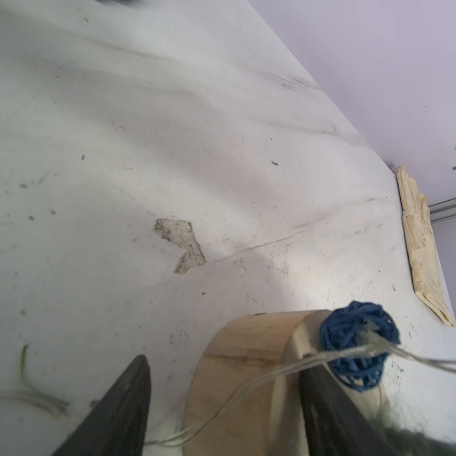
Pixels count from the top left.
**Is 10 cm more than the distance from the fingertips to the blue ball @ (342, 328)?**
Yes.

